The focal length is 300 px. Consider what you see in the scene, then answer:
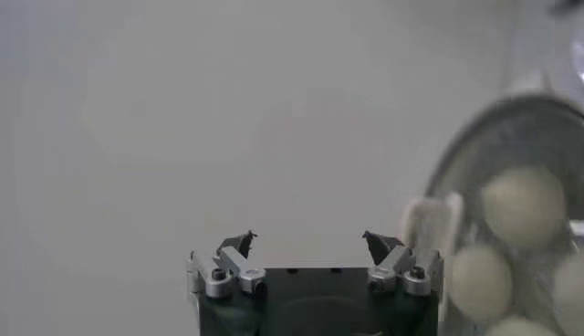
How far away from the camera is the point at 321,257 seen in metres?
0.604

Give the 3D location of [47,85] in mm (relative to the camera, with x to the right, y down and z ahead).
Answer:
(-455, -155, 550)

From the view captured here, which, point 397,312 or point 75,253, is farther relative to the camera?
point 75,253

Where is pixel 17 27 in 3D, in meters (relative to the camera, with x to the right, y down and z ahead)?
(-0.503, -0.257, 0.544)

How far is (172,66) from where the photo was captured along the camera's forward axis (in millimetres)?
575

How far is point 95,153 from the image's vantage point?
0.558 meters

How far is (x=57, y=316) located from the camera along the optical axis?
0.561 metres

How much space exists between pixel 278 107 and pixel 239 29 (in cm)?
17.0

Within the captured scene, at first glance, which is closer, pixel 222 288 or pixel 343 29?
pixel 222 288

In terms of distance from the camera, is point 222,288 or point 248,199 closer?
point 222,288

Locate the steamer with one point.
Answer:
[511,128]

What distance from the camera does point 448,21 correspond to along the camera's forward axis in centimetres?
63.0

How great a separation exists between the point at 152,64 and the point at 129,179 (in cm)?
22.3

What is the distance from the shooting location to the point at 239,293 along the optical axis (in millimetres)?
150

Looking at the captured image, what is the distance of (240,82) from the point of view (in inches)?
23.13

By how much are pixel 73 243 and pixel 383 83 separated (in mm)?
680

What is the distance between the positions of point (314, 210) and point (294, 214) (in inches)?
1.63

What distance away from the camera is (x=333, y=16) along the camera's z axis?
1.996ft
